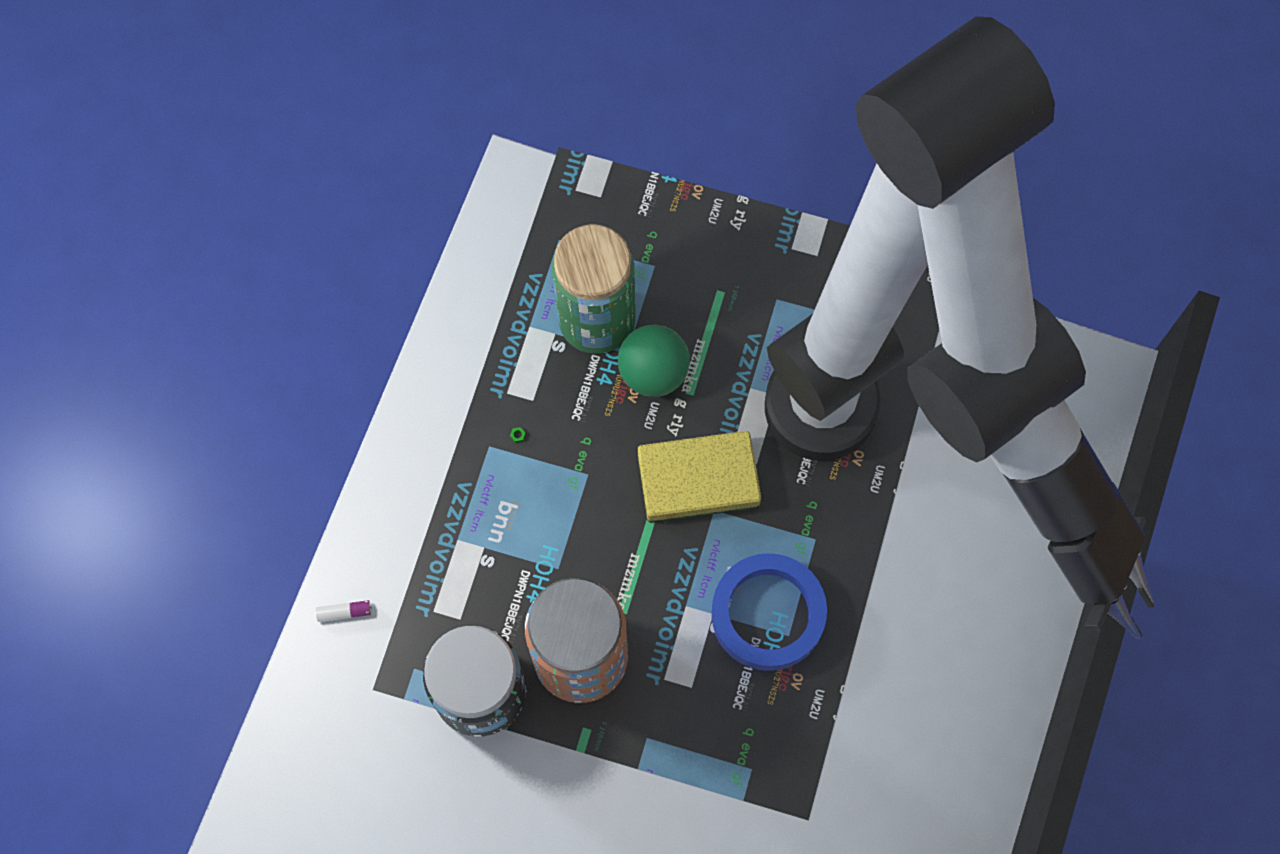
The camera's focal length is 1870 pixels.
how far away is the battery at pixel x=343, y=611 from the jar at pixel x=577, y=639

27 cm.

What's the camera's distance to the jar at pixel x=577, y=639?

159 cm.

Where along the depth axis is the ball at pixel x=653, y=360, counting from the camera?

176 cm.

